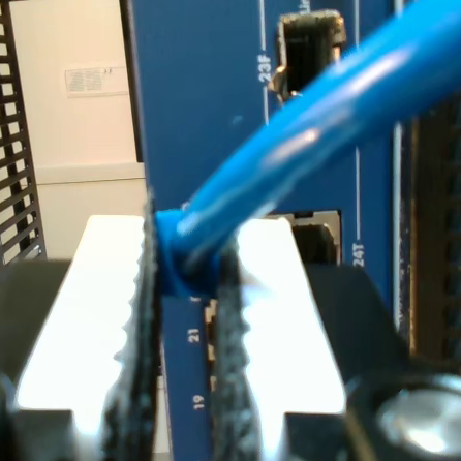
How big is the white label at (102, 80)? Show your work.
Actual span ≈ 22.9 cm
Edge pixels: (64, 82), (127, 80)
Span in the image = sqrt((127 - 64)^2 + (82 - 80)^2) = 63 px
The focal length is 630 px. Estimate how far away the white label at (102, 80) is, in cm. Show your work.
Depth = focal length * actual span / span in the image = 630 * 22.9 / 63 = 229.0 cm
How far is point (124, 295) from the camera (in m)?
0.085
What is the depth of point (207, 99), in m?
0.109
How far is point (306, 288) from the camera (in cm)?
8.8
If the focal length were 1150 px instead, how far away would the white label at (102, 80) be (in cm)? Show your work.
Depth = focal length * actual span / span in the image = 1150 * 22.9 / 63 = 418.0 cm
